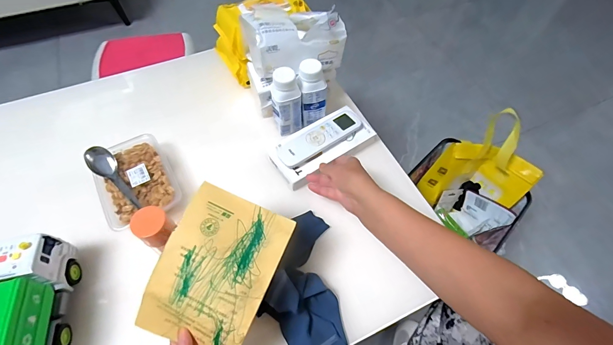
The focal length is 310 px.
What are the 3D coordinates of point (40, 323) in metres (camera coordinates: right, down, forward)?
(-0.327, 0.185, 0.385)

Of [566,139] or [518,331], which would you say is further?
[566,139]

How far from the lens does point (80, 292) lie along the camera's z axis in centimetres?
45.9

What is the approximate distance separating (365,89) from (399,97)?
14.3 cm

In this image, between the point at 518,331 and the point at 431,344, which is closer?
the point at 518,331

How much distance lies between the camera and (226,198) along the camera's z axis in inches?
15.32

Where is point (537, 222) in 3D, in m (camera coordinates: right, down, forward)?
(0.739, 0.160, 1.002)

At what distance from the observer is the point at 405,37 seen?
1.456 metres

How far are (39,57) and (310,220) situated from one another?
1644 mm

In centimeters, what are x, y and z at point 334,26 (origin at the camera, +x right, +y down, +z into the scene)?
(4.9, -25.7, 55.1)

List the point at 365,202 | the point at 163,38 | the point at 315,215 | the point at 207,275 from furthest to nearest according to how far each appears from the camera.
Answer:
the point at 163,38, the point at 315,215, the point at 365,202, the point at 207,275

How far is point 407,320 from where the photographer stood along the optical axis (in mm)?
802

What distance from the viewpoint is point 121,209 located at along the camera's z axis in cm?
51.2

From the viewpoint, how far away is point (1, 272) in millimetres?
386

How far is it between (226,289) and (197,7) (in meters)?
1.905

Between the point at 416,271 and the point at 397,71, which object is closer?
the point at 416,271

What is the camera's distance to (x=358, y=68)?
1.299 metres

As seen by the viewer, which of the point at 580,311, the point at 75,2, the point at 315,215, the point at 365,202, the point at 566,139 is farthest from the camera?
the point at 75,2

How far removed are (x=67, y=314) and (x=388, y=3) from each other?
6.261 ft

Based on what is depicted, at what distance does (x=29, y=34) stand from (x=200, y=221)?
5.719 ft

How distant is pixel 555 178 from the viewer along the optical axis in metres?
1.042

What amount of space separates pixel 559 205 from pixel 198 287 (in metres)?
1.154

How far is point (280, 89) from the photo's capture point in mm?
528
